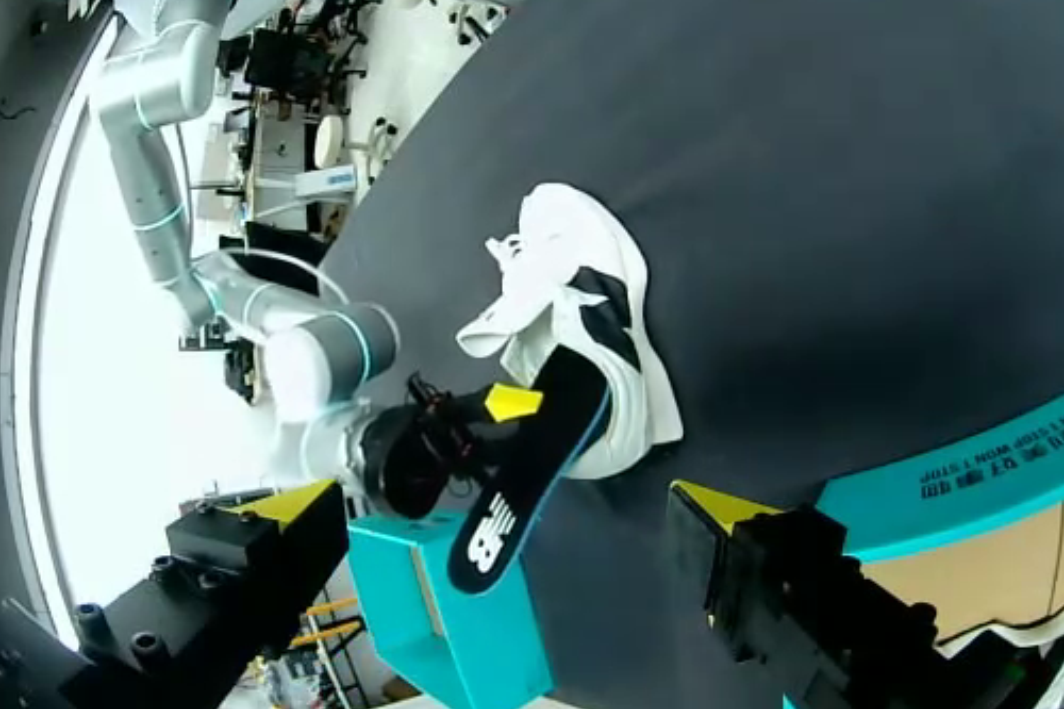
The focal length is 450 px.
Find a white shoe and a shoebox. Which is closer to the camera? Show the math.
White shoe: at (575, 271), depth ≈ 39.3 cm
Shoebox: at (471, 650), depth ≈ 45.5 cm
Compare the depths: 39.3 < 45.5
Answer: white shoe
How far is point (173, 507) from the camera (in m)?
2.149
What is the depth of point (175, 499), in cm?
218.2
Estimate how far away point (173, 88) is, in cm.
39.9
